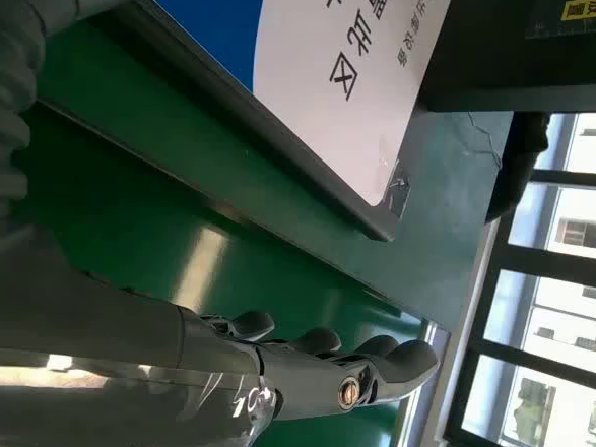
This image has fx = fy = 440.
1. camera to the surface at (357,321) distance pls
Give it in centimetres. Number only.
53.8
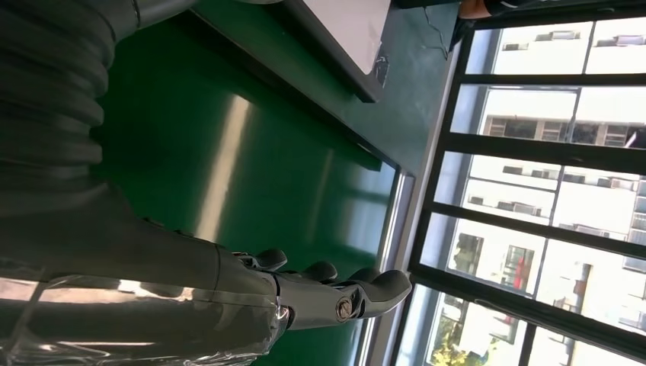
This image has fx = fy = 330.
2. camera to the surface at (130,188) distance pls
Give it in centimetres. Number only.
28.6
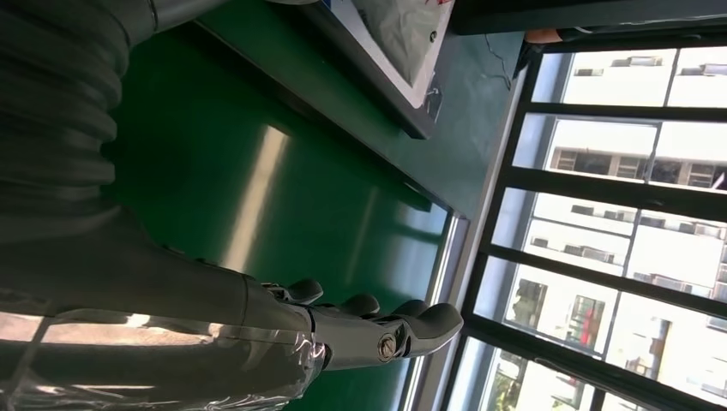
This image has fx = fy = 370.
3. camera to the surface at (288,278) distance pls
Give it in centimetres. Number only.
42.2
